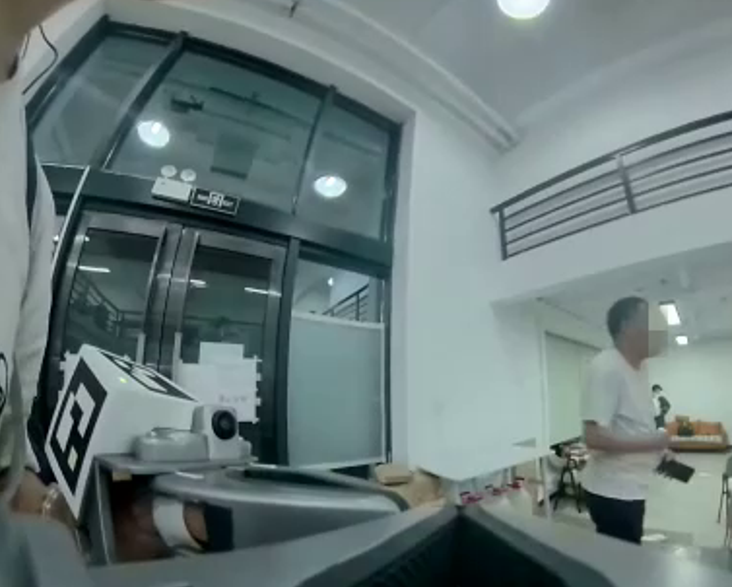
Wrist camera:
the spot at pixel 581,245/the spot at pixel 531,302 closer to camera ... The spot at pixel 581,245.
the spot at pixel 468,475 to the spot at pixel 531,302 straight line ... 2.75 meters.
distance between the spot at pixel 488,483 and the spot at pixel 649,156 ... 3.52 meters.
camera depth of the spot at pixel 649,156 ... 1.95 meters.
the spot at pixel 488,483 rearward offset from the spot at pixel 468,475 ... 0.32 meters.
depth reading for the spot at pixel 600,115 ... 2.56 meters.
